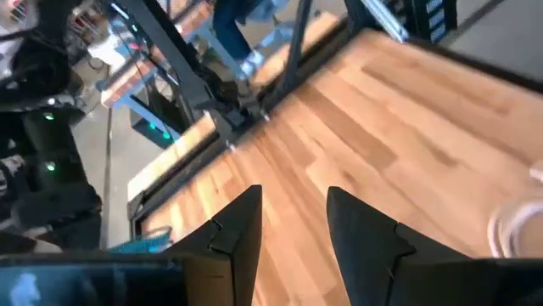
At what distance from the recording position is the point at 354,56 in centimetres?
62.1

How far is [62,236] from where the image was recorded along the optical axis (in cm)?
28.6

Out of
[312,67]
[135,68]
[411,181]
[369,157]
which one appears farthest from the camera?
[135,68]

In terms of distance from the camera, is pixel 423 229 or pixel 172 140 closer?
pixel 423 229

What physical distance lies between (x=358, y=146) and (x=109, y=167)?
3437 millimetres

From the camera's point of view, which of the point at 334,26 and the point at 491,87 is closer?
the point at 491,87

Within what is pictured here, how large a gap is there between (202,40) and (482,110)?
5.013ft

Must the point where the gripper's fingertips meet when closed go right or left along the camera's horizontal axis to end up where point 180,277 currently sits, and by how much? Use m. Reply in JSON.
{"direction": "left", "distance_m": 0.022}

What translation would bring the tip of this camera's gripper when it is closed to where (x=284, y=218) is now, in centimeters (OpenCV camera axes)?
(0.9, 9.2, 37.9)

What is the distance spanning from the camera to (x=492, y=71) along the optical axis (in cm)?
42.9

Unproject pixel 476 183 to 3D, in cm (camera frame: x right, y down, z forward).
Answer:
(26.9, 3.7, 36.1)

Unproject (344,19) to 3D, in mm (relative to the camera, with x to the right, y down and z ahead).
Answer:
(177, -338, 681)

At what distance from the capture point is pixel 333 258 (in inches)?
16.03

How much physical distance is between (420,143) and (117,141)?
12.424 feet

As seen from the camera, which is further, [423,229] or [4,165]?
[423,229]

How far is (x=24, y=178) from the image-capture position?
0.954 ft

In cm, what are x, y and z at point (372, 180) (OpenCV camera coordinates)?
(15.9, 4.0, 44.0)

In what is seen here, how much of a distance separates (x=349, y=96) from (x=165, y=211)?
512mm

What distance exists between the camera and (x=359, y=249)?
0.252ft

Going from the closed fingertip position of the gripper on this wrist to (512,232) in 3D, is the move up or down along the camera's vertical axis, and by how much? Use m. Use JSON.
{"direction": "down", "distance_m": 0.068}

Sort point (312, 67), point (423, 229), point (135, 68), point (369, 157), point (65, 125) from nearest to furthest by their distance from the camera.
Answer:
point (65, 125), point (423, 229), point (369, 157), point (312, 67), point (135, 68)

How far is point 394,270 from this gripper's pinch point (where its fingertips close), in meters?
0.053

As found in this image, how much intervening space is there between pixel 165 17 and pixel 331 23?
0.417 m

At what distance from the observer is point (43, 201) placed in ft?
0.908

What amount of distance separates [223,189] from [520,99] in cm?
53.9

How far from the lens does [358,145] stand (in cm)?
48.9

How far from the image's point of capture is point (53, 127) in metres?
0.316
